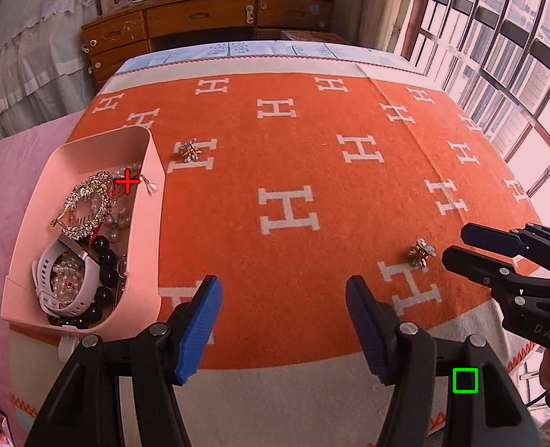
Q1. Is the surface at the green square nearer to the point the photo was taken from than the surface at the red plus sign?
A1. yes

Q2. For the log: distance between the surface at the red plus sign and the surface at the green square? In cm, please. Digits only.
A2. 26.8

